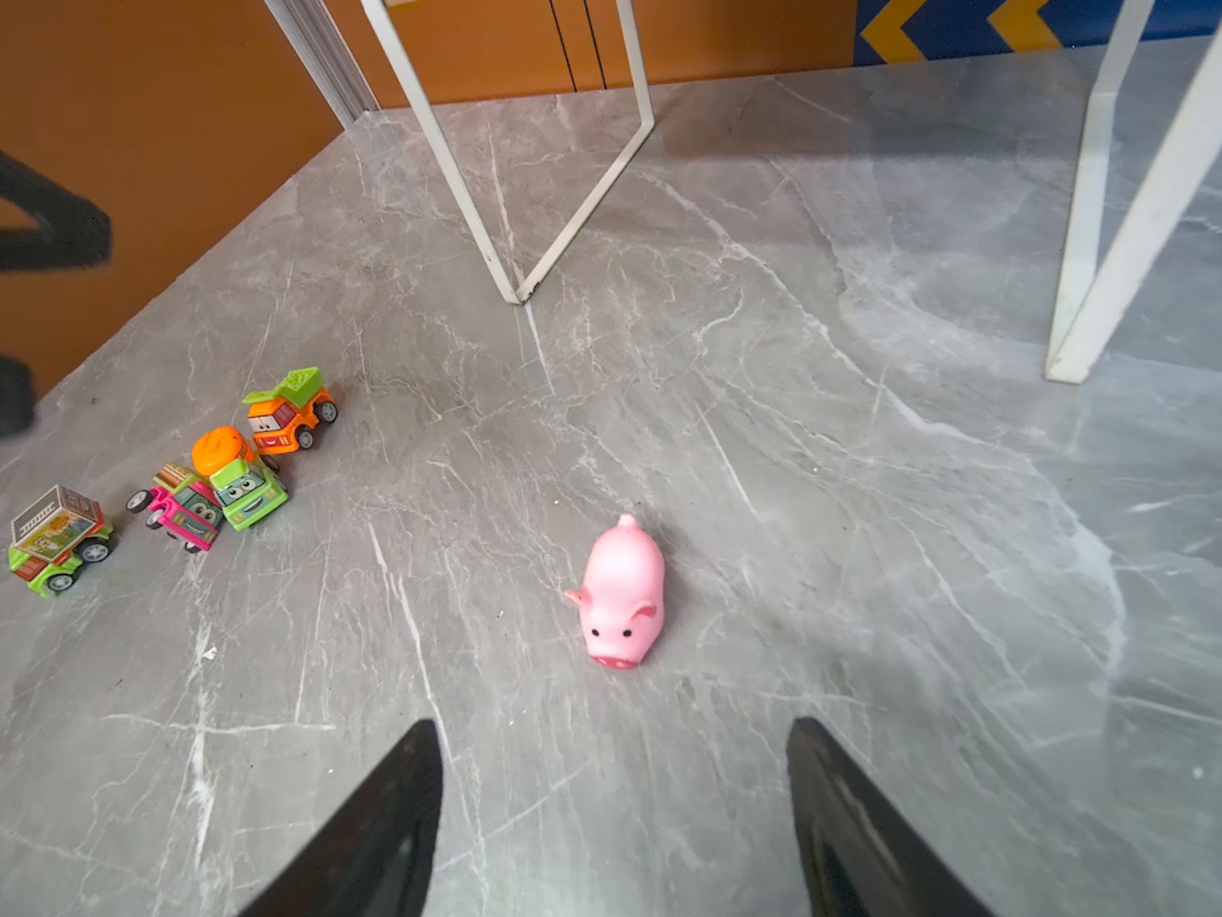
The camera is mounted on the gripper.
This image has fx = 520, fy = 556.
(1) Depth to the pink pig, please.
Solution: 18.3 cm.
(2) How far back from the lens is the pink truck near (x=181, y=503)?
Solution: 28.1 cm.
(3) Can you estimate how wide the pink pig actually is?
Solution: 3.2 cm.
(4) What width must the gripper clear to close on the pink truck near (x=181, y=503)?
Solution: 4.1 cm.
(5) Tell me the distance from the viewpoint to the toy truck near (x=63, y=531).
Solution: 29.8 cm.
